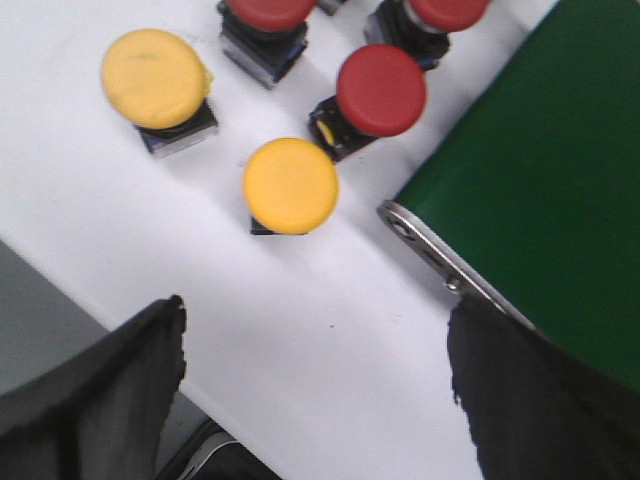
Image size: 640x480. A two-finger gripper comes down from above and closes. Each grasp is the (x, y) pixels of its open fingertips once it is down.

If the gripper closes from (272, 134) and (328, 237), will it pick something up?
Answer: Yes

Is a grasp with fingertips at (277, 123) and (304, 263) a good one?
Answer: Yes

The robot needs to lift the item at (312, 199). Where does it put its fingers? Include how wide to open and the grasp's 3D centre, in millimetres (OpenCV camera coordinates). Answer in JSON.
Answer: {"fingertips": [[231, 150], [337, 235]], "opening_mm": 61, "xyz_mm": [-16, -11, 221]}

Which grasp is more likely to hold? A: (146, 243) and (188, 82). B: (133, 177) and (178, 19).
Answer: B

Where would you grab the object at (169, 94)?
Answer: [[96, 126], [229, 75]]

